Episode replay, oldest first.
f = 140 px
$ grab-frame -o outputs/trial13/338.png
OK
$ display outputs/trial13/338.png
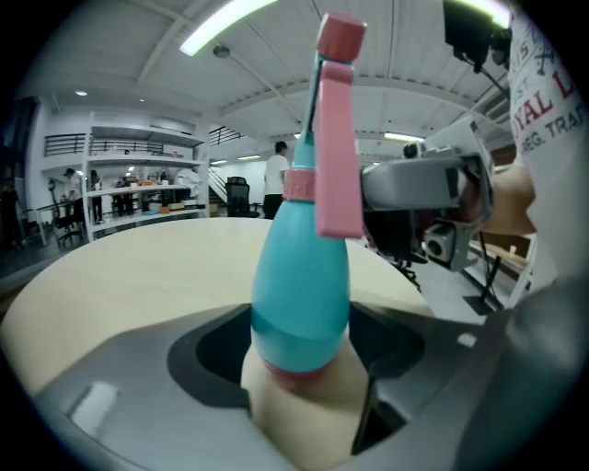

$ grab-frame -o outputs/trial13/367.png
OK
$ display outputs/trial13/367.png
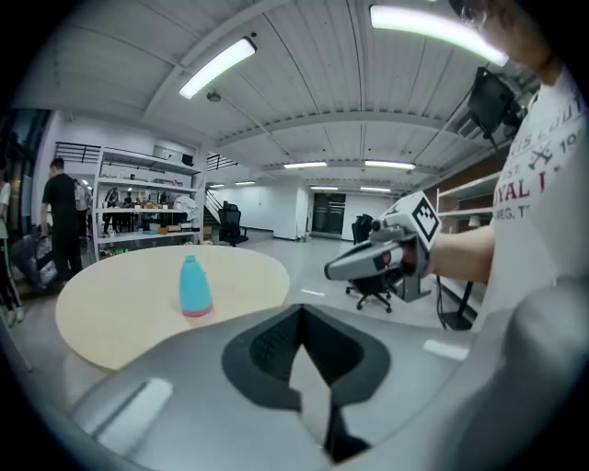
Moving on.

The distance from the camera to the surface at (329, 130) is two hundred forty-two centimetres.
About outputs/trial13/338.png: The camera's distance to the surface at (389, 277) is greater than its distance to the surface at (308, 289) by seventeen centimetres.
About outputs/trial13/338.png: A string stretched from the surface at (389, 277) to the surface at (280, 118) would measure four hundred two centimetres.
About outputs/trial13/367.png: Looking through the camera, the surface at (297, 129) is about two hundred twenty-five centimetres away.
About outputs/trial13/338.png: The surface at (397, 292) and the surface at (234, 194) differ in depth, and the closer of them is the surface at (397, 292).
